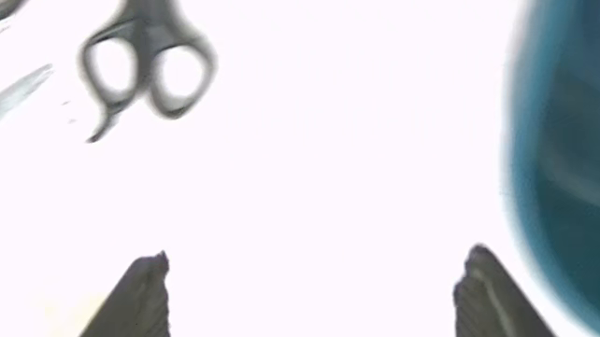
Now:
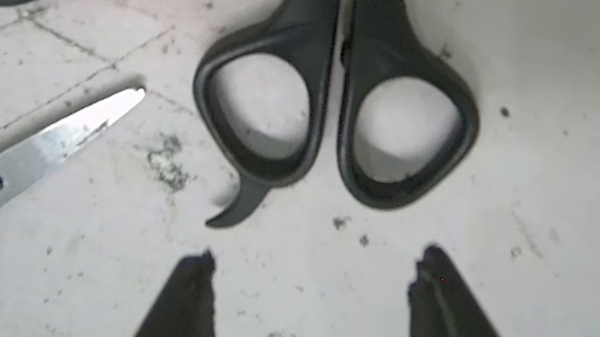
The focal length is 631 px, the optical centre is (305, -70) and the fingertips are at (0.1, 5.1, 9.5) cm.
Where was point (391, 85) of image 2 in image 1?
[169, 52]
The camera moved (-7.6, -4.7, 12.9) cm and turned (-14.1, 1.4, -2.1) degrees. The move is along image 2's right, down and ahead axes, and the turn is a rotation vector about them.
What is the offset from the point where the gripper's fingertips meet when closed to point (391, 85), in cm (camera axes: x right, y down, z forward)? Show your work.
Match in image 1: (169, 52)
Lens distortion: small
Corrected for the turn = (169, 52) rotated by (14.1, -1.4, 2.1) degrees = (153, -110)
Disparity in x = 153 - 391 = -238 px
Pixels from centre = 153 - 305 = -152 px
Depth = (focal length * move right - pixels from centre * move ahead) / disparity = (631 * (-7.6) - (-152) * 12.9) / (-238) = (-4795.6 - (-1960.8)) / (-238) = -2834.8 / (-238) = 11.9 cm
Right of the camera ~ 1.6 cm
Down from the camera ~ 2.7 cm
Offset = (right, down, depth) - fingertips = (1.6, 2.7, 11.9) - (0.1, 5.1, 9.5) = (1.5, -2.4, 2.4) cm
Would closing now pinch that exact spot? no
